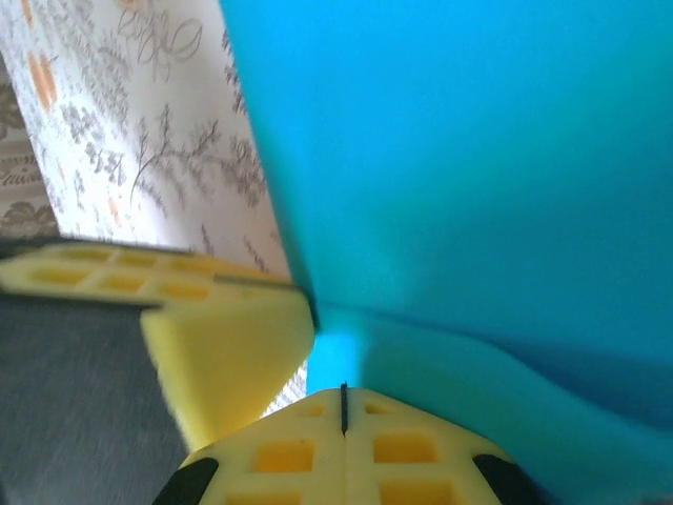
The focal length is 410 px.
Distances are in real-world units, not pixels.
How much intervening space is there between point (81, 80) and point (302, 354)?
0.19 m

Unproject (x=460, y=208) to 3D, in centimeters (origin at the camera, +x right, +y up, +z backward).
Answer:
(1.8, 0.6, -6.2)

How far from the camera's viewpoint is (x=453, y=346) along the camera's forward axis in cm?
7.0

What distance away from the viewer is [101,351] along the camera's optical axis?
68 mm

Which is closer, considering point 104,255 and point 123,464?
point 123,464

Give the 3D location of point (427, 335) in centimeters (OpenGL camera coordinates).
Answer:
(1.6, -1.5, -7.4)

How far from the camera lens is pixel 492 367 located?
6.5cm

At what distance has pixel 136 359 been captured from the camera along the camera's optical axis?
69mm

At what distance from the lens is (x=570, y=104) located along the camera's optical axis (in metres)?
0.05

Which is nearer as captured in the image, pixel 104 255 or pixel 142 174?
pixel 104 255

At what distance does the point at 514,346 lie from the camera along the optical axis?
62mm

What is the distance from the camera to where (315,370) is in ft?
0.36

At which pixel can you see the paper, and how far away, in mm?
(452,158), 60 mm

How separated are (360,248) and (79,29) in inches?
7.07

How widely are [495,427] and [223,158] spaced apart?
0.302 ft

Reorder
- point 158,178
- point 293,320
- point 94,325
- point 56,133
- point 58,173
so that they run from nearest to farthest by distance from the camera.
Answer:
point 94,325
point 293,320
point 158,178
point 56,133
point 58,173

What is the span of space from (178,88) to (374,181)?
82mm

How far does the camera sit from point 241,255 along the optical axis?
12.4cm
